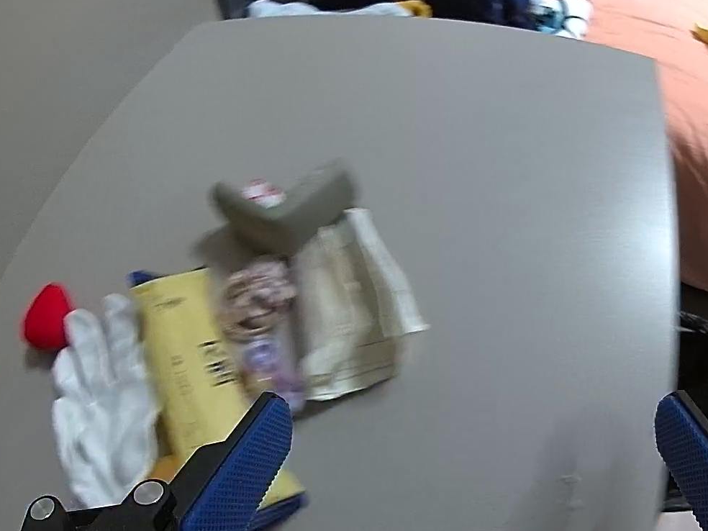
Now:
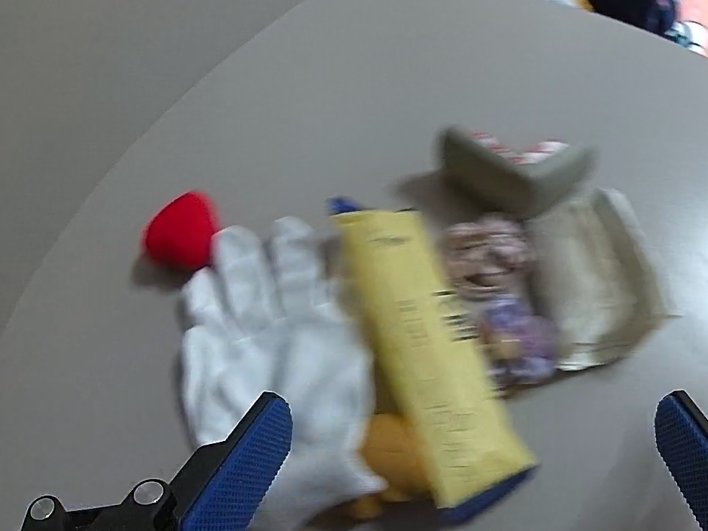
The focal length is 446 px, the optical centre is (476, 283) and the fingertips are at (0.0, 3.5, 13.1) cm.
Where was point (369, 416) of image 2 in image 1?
[154, 459]
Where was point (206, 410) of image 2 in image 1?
[74, 464]
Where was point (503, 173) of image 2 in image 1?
[256, 218]
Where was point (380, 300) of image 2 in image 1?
[160, 358]
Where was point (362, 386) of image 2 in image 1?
[149, 434]
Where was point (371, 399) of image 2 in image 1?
[155, 444]
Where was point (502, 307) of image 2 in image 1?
[258, 348]
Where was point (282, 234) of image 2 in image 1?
[110, 309]
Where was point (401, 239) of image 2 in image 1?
[177, 300]
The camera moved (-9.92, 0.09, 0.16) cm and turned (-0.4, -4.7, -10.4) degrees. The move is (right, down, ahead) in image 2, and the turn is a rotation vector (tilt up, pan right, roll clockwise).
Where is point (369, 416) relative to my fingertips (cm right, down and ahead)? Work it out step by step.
Match in image 1: (154, 459)
Lens distortion: too large to triangulate
Depth by eye ≈ 15.4 cm
Right of the camera ≈ -3.9 cm
Down from the camera ≈ 4.9 cm
From the fingertips = (right, down, depth) - fingertips = (-3.9, 4.9, 15.4) - (0.0, 3.5, 13.1) = (-3.9, 1.4, 2.3) cm
Between the fingers? no
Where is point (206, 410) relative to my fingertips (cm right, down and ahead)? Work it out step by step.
Match in image 1: (74, 464)
Lens distortion: too large to triangulate
Depth by eye ≈ 16.6 cm
Right of the camera ≈ -12.0 cm
Down from the camera ≈ 5.6 cm
From the fingertips = (right, down, depth) - fingertips = (-12.0, 5.6, 16.6) - (0.0, 3.5, 13.1) = (-12.0, 2.1, 3.5) cm
Between the fingers? no
